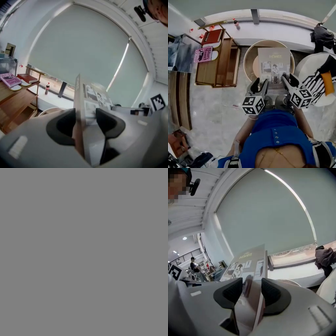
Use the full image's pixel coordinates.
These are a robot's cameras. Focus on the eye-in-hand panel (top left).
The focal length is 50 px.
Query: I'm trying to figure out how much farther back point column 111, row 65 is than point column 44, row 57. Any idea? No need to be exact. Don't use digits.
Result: Twenty centimetres.
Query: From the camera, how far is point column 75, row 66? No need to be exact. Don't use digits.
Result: Seventy-eight centimetres.
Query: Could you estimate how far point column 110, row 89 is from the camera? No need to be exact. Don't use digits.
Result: One hundred centimetres.
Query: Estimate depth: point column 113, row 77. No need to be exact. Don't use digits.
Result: Ninety-four centimetres.
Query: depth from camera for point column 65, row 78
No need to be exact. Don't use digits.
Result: Eighty-one centimetres.
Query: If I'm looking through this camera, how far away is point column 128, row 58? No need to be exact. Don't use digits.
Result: Eighty-six centimetres.
